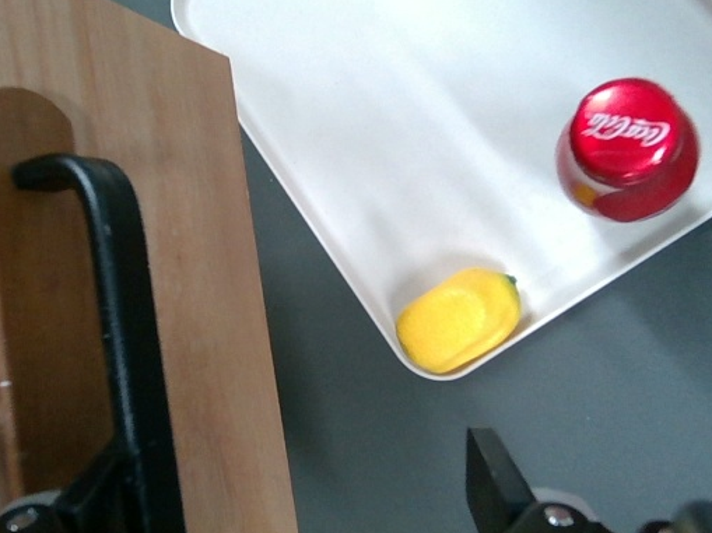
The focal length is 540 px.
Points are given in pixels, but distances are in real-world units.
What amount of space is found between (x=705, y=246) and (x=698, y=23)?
123mm

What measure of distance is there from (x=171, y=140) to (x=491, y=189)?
220 millimetres

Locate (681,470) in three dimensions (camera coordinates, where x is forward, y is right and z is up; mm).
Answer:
(323, 191, -120)

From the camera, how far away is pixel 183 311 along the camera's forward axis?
183 millimetres

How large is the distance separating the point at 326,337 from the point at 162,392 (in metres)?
0.287

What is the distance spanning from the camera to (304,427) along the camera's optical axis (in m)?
0.429

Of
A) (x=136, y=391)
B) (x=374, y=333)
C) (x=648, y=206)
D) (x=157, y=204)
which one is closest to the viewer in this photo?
(x=136, y=391)

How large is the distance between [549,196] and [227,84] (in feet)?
0.681

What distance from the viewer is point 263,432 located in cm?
20.6

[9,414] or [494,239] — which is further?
[494,239]

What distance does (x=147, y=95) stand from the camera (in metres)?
0.188

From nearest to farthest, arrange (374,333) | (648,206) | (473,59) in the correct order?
(648,206) → (473,59) → (374,333)

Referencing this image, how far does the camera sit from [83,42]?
0.550ft

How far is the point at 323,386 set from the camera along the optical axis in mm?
418

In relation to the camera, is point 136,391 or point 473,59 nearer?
point 136,391

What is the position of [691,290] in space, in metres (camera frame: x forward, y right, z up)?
(0.312, 0.191, -0.013)

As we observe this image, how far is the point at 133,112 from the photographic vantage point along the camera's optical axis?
181 millimetres

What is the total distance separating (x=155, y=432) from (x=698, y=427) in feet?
1.035

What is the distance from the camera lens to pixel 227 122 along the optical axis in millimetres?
224

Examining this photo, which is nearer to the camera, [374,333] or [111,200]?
[111,200]

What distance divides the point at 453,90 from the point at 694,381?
0.746 ft

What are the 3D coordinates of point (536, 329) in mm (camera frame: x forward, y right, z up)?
(350, 115, -40)

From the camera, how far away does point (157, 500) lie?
12.2 cm
